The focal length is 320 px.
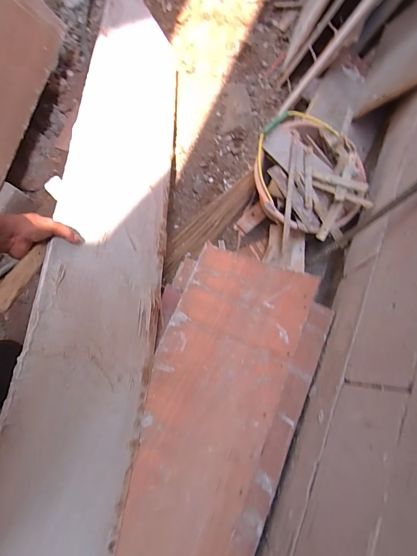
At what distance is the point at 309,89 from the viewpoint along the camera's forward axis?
1110 mm

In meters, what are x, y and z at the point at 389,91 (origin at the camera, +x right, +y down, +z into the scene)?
(0.495, -0.510, 0.869)

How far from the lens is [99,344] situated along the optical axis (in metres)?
0.63

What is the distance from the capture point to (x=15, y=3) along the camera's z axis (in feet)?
3.94

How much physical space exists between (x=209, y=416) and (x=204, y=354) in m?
0.14

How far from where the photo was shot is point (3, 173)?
1.13 m

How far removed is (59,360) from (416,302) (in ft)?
1.88

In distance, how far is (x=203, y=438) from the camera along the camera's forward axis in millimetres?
710

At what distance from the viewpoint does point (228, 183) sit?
1.23 metres

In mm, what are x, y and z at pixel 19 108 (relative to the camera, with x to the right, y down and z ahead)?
(-701, -631, 1181)

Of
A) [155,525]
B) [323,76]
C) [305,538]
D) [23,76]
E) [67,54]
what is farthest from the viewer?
[67,54]

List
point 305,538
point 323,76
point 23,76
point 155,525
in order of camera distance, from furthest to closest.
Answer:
point 23,76 → point 323,76 → point 155,525 → point 305,538

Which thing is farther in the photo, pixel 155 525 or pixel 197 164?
pixel 197 164

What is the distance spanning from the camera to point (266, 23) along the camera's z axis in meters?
1.38

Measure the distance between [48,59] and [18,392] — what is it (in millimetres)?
1350

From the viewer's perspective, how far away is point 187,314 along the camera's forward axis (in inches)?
31.90

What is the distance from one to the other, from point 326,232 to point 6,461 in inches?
32.99

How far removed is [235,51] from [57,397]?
4.912 ft

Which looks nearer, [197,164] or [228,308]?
[228,308]

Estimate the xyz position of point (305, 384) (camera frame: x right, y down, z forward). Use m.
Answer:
(0.221, 0.242, 0.724)

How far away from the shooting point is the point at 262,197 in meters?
0.94

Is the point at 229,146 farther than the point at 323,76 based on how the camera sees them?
Yes

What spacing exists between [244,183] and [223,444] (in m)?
0.85
